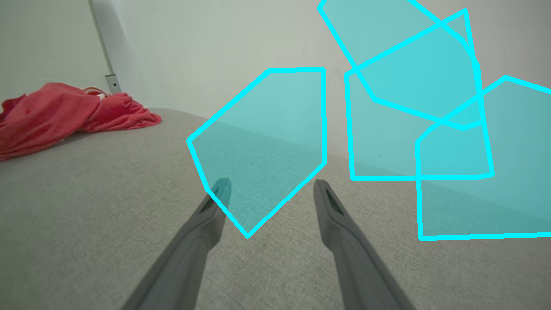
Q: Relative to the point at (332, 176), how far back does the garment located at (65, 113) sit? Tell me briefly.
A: I'd say 0.069m.
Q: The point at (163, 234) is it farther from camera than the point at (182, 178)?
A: No.
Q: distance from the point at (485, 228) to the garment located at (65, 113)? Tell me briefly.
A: Looks like 0.564m.
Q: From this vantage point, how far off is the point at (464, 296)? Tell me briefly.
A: I'd estimate 0.134m.
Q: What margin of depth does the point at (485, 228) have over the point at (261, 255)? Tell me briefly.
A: The point at (485, 228) is 0.036m farther back.
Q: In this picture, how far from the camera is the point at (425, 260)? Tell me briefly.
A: Roughly 0.157m.
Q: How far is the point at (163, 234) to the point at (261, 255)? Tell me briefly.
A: About 0.082m, straight-line.
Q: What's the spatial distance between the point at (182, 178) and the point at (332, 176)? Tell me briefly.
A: Straight line: 0.172m.
